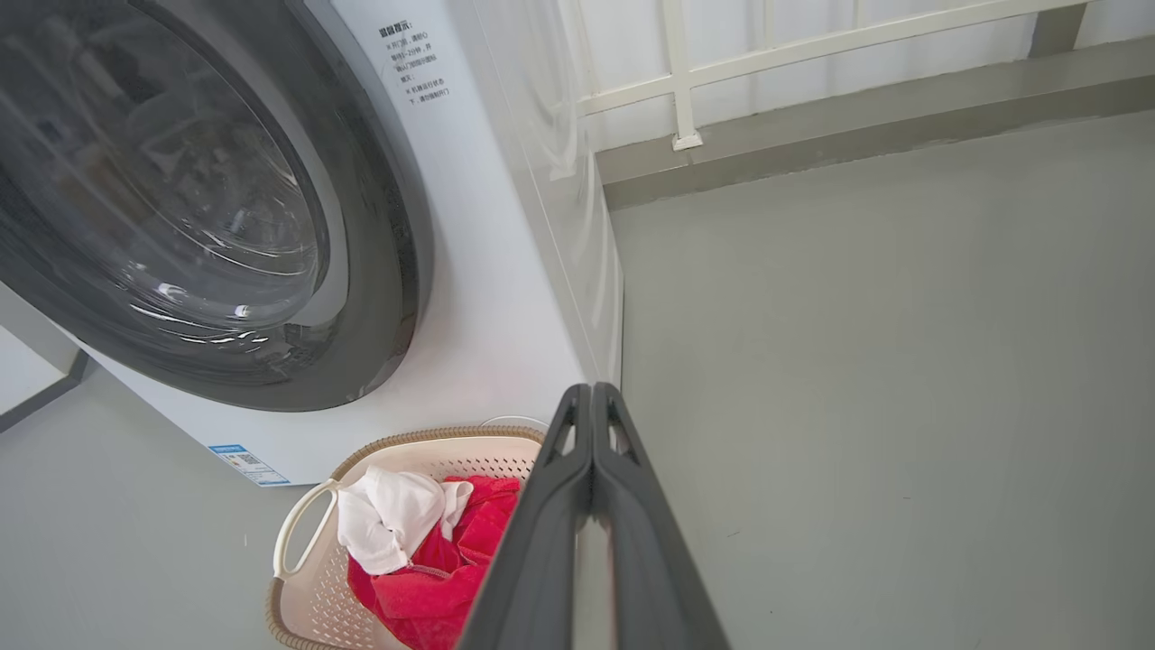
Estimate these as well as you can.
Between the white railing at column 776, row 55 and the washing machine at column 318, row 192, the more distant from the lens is the white railing.
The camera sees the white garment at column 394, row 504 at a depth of 47 cm.
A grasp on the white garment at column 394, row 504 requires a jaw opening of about 12 cm.
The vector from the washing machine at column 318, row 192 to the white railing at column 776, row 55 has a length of 112 cm.
